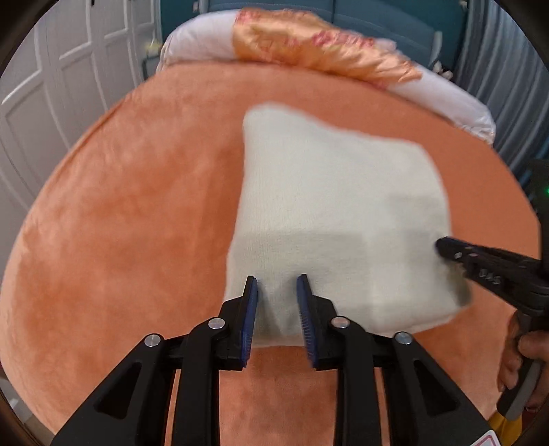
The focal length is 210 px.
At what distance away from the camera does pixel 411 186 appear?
19.7 centimetres

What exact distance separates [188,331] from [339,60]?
2.855 feet

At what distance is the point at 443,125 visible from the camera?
1.783 ft

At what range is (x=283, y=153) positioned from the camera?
18.1 centimetres

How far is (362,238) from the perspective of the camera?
0.541 ft

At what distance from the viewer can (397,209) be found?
0.182m

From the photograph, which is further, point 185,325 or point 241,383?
point 185,325

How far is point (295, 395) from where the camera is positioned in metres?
0.133

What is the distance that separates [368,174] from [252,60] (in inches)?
29.86

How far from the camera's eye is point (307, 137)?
199 mm

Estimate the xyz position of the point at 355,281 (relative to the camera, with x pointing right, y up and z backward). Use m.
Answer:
(0.062, -0.041, -0.155)

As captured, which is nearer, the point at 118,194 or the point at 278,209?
the point at 278,209

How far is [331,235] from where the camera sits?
0.157 m

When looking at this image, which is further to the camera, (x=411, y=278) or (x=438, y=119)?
(x=438, y=119)

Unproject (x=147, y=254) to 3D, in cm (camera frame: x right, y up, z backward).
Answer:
(-13.2, -2.5, -18.8)

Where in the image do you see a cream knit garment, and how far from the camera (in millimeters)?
(336, 205), 165 millimeters

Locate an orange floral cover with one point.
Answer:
(318, 45)

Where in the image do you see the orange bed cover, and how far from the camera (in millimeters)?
(120,240), 192 millimeters

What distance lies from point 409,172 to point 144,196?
1.061 ft

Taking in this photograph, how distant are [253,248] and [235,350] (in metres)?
0.083
